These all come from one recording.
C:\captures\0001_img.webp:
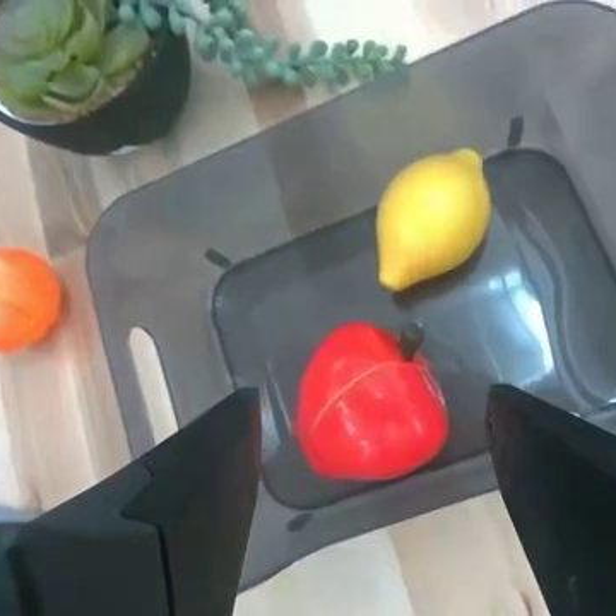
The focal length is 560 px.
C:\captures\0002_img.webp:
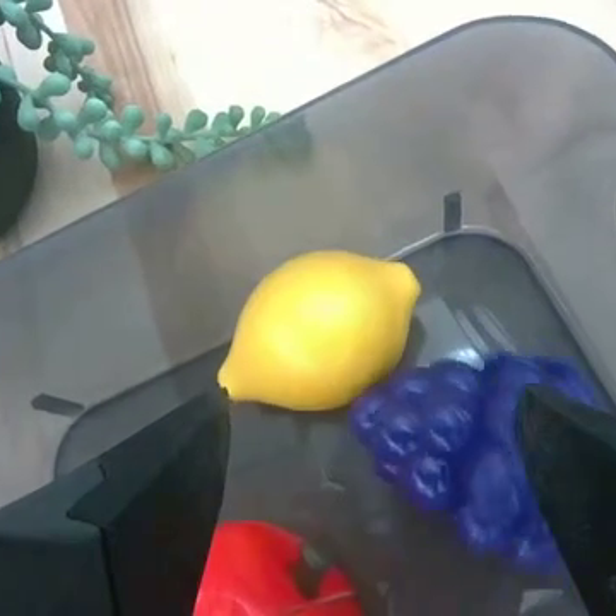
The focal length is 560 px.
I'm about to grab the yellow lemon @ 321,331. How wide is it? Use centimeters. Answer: 4.6
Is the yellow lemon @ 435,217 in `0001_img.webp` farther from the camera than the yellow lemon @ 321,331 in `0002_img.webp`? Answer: yes
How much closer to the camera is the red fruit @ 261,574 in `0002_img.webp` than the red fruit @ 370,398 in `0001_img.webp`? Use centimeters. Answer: 6.9
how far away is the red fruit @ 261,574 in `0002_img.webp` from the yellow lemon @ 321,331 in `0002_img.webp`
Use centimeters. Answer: 5.8
